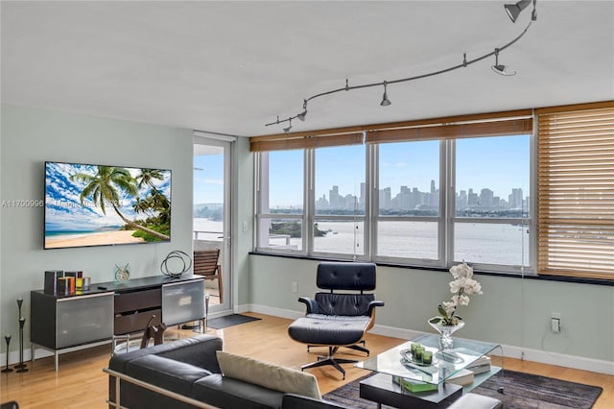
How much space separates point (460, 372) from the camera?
3.49m

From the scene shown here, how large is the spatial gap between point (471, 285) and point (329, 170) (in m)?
2.75

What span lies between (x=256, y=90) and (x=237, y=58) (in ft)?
2.98

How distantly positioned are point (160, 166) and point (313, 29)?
12.0ft

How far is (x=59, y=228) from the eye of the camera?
16.1 feet

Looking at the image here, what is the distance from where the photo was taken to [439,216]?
18.4ft

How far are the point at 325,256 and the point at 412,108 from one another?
2.35m

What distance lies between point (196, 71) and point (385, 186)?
10.0 ft

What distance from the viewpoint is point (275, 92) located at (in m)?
4.25

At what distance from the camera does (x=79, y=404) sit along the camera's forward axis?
3.75 meters

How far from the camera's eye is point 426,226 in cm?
569

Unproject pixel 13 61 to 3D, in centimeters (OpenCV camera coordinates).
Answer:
(-195, -95, 336)

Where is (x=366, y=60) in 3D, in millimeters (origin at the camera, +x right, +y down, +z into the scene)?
(386, -944, 3289)

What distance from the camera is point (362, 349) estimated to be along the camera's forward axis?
5043mm

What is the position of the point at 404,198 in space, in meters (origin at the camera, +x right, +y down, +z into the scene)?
(1.13, -0.07, 5.86)

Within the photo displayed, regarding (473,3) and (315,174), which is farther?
(315,174)

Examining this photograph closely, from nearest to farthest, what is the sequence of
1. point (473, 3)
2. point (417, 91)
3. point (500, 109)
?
point (473, 3) → point (417, 91) → point (500, 109)

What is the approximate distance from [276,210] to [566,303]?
3778 millimetres

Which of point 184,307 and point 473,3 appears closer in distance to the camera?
point 473,3

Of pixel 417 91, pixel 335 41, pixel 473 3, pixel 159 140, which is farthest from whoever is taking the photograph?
pixel 159 140

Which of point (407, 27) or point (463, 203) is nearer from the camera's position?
point (407, 27)

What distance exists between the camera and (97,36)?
2.86 m

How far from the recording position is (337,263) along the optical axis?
18.1ft
